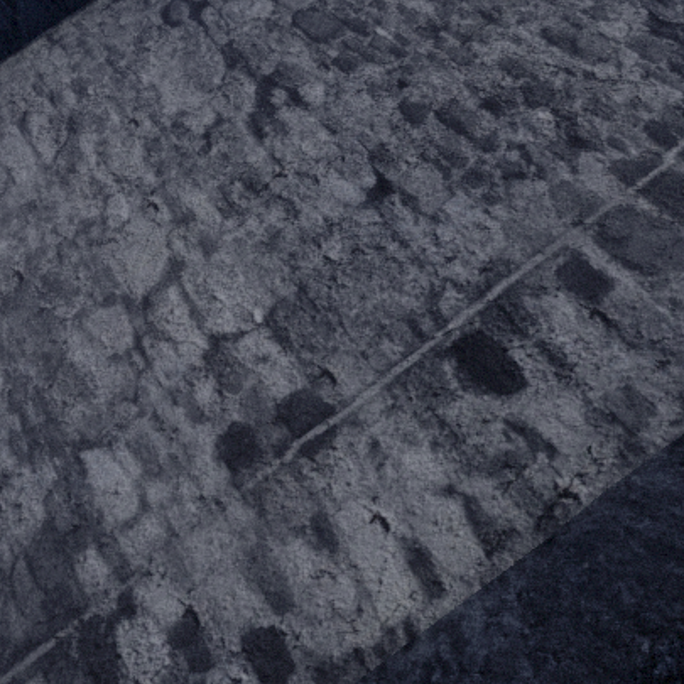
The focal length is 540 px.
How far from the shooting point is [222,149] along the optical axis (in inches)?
104

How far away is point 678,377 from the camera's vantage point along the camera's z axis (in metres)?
1.87

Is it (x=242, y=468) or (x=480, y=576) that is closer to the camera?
(x=480, y=576)

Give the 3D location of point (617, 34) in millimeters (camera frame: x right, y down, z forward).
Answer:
(1195, -1328, 2550)

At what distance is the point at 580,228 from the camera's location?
217 cm

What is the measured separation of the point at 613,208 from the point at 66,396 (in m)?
2.32

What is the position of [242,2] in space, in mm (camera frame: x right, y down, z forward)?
(-552, -1826, 3083)

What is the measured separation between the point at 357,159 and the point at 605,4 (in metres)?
1.33

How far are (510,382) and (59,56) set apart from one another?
308cm

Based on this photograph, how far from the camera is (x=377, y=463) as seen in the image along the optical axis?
1894mm

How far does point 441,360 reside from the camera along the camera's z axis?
6.64ft

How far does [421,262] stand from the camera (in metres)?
2.21

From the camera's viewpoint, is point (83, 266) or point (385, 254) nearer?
point (385, 254)

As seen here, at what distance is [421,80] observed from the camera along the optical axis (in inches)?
103

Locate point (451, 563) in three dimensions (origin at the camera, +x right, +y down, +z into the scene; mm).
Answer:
(353, 725, 1719)

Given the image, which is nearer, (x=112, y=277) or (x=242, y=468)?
(x=242, y=468)

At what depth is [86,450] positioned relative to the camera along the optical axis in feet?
6.85

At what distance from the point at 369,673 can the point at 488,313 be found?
4.31 ft

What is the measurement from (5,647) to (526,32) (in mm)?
3336

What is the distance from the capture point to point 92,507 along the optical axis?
198cm

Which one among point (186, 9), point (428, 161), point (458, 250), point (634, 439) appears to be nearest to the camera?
point (634, 439)

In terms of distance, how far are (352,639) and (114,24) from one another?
343 cm

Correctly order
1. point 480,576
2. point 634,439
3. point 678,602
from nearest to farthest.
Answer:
point 678,602
point 480,576
point 634,439
